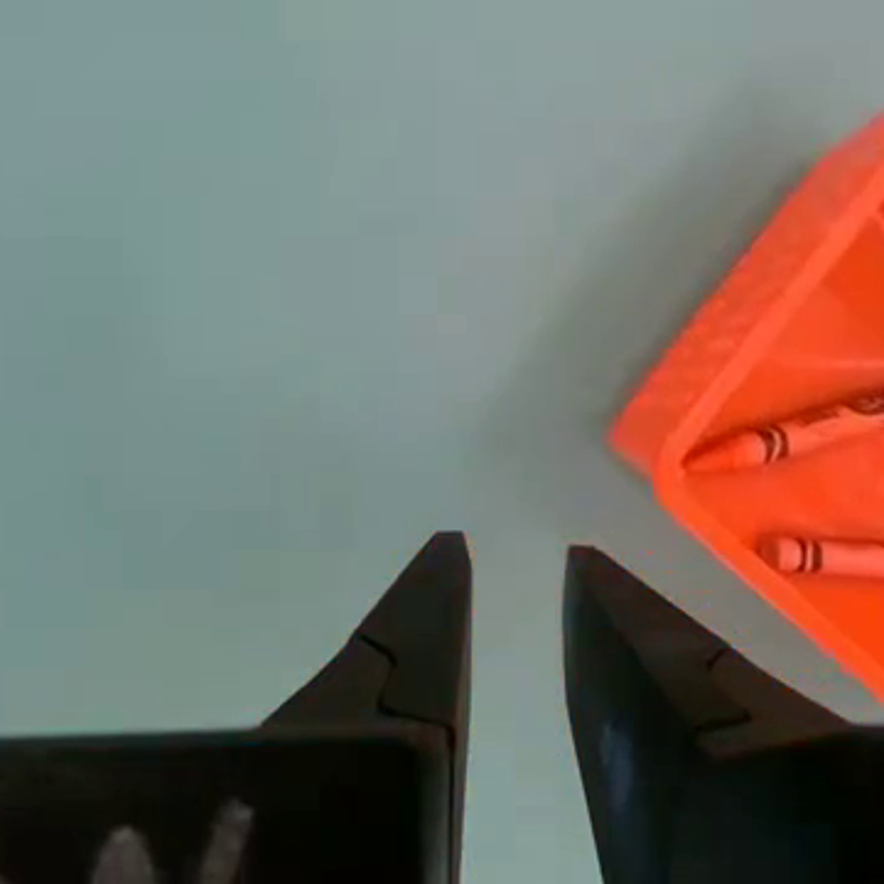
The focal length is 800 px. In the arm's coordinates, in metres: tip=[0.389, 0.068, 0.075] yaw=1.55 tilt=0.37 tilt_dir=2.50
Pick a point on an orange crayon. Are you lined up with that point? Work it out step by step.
Orange crayon: pixel (838, 421)
Spot straight below the gripper: (415, 505)
Offset right in the image ~ 0.104 m
Offset up in the image ~ 0.020 m
Image right, in the arm's axes = (cos(yaw), sin(yaw)) = (cos(1.55), sin(1.55)) = (0.021, 1.000)
Image up, in the arm's axes = (-sin(yaw), cos(yaw)) = (-1.000, 0.021)
Move = offset right * image right + offset up * image up = 0.104 * (0.021, 1.000) + 0.020 * (-1.000, 0.021) = (-0.018, 0.104) m
Target = tip + move = (0.389, 0.068) + (-0.018, 0.104) = (0.371, 0.172) m
Distance to move = sqrt((-0.018)**2 + 0.104**2) = 0.106 m
Lined up (within 0.02 m)? 0.106 >= 0.02, so no
